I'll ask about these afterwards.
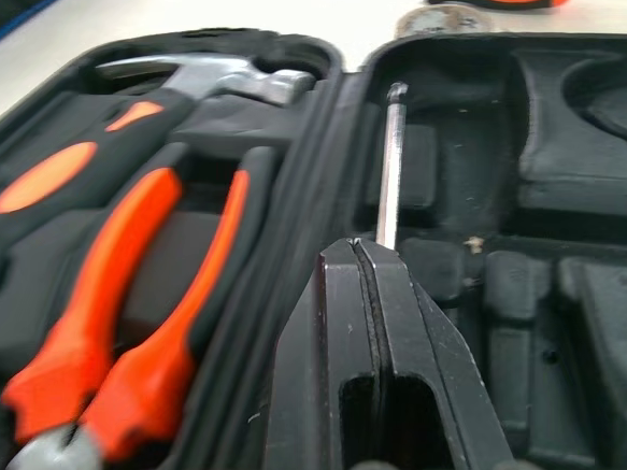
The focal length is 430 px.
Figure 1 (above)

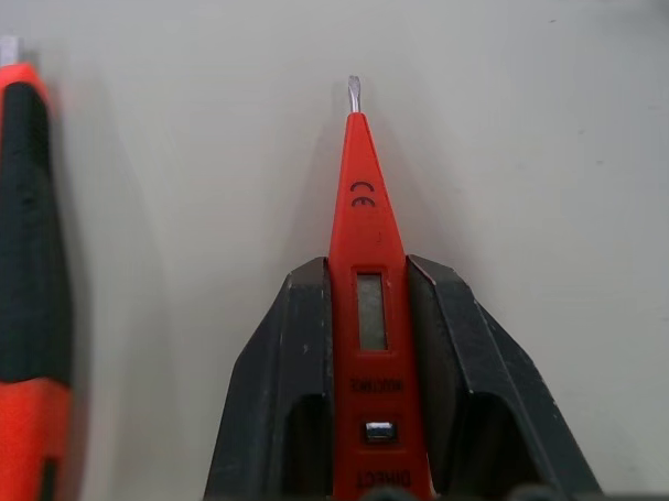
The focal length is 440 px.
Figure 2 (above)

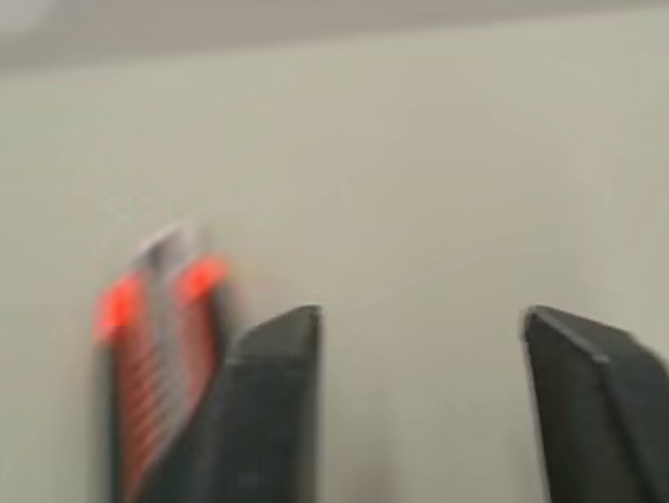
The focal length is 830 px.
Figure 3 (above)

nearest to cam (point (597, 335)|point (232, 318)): Point (597, 335).
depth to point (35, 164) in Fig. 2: 107 millimetres.
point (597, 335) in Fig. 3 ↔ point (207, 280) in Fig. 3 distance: 121 millimetres.
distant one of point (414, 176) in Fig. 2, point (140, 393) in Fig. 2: Point (414, 176) in Fig. 2.
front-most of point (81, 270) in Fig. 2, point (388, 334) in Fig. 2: Point (388, 334) in Fig. 2.
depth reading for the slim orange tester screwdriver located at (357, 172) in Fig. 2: 98 millimetres.
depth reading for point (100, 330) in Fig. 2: 96 millimetres.
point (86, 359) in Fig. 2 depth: 93 millimetres.
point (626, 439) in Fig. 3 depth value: 69 millimetres.
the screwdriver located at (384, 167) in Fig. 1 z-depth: 148 millimetres.
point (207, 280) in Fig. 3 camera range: 192 millimetres.
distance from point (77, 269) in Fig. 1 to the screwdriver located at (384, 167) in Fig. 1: 102 millimetres.
